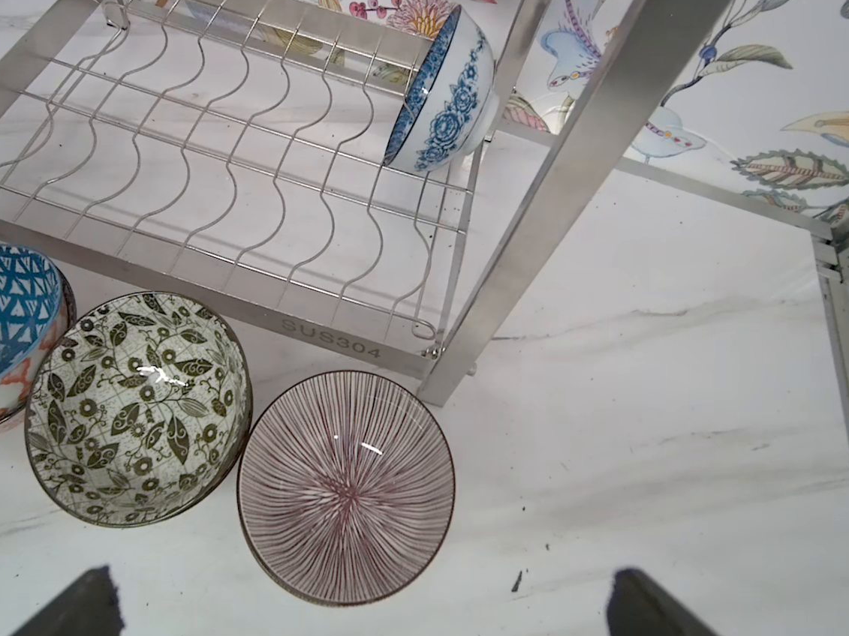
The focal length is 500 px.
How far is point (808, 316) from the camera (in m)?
0.434
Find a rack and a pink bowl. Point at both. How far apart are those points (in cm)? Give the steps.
Rack: at (335, 344), depth ≈ 32.4 cm
Pink bowl: at (347, 483), depth ≈ 30.4 cm
Difference in the image plane ≈ 7.8 cm
Depth difference = 32.4 - 30.4 = 2.0 cm
Straight-line distance = √(difference in the image plane² + depth difference²) = √(7.8² + 2.0²) = 8.1 cm
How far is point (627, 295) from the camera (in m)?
0.425
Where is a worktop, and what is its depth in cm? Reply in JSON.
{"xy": [631, 468], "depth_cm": 35.7}
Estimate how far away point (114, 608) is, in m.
0.096
